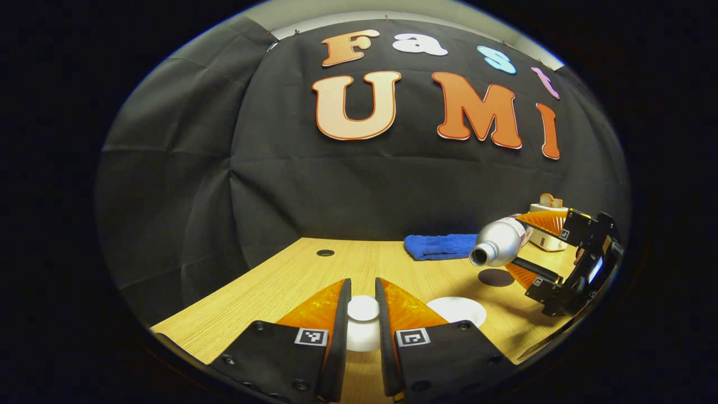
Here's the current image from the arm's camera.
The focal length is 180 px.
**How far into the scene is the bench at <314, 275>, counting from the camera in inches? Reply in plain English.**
15.1 inches, roughly.

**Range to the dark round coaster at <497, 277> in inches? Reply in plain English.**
Close to 11.7 inches.

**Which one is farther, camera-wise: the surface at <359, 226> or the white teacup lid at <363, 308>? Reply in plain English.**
My answer is the surface at <359, 226>.

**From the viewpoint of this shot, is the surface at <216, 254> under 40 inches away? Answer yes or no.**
Yes

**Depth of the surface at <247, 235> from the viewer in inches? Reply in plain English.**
The depth is 24.1 inches.

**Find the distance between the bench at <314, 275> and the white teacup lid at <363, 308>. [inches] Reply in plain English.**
The distance is about 12.8 inches.

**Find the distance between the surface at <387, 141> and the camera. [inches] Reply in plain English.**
Maybe 21.4 inches.

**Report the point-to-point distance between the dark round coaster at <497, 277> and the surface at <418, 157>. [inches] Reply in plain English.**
Approximately 18.3 inches.

